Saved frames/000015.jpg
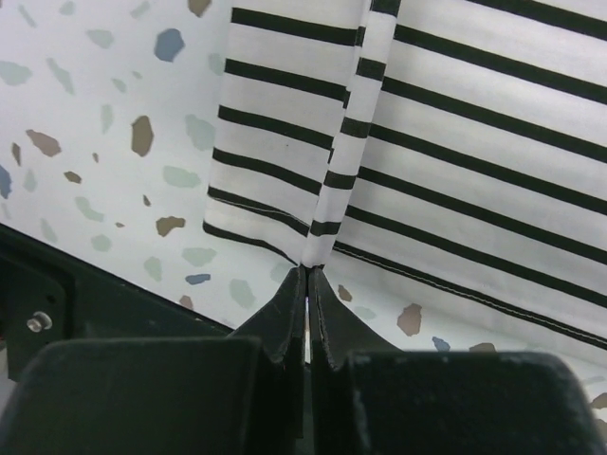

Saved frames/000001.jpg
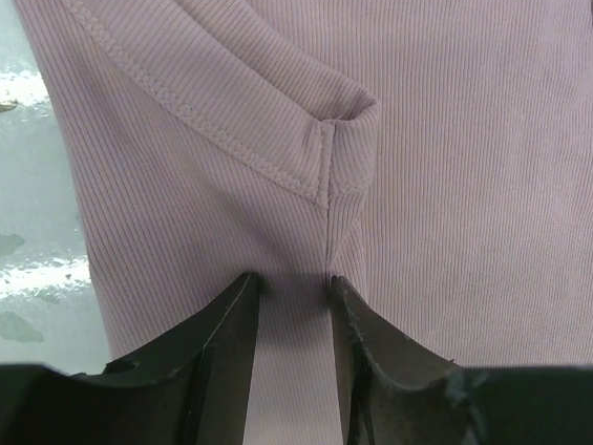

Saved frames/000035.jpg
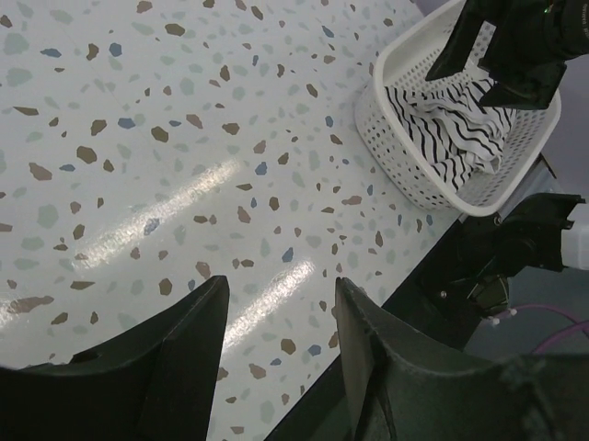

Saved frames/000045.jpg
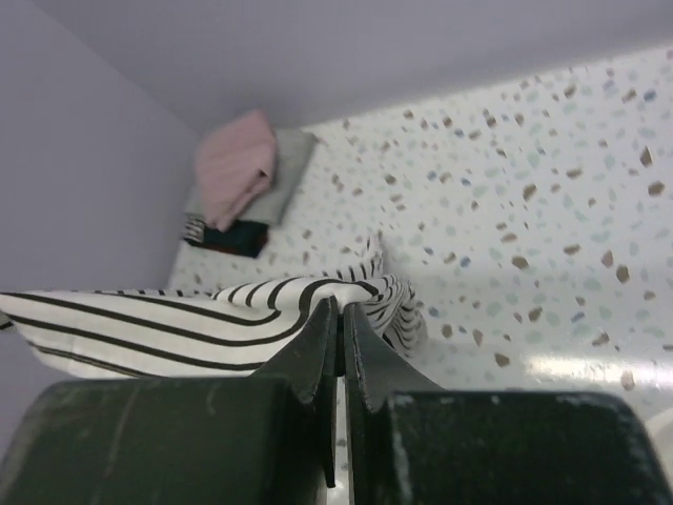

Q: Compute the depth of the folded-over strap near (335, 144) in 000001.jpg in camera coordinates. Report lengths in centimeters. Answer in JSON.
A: {"result_cm": 14.4}
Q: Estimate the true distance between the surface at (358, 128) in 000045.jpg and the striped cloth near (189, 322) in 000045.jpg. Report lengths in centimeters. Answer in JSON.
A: {"result_cm": 59.2}
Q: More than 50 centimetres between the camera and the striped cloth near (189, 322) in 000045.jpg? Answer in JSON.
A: {"result": false}
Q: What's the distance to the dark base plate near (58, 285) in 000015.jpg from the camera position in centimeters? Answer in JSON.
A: {"result_cm": 22.4}
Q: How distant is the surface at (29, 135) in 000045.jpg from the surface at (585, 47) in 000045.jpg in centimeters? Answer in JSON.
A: {"result_cm": 89.8}
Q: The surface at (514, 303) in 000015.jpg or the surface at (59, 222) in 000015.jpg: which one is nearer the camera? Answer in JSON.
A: {"result": "surface at (514, 303) in 000015.jpg"}
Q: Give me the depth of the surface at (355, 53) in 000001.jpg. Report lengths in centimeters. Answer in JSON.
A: {"result_cm": 13.8}
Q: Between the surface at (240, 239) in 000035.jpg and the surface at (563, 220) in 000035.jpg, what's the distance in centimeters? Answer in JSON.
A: {"result_cm": 33.8}
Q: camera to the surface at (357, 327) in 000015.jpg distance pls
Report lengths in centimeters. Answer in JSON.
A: {"result_cm": 8.8}
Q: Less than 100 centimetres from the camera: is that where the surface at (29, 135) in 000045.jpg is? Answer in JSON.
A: {"result": true}
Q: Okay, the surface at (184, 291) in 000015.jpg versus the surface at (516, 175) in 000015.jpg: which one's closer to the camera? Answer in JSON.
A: {"result": "surface at (516, 175) in 000015.jpg"}
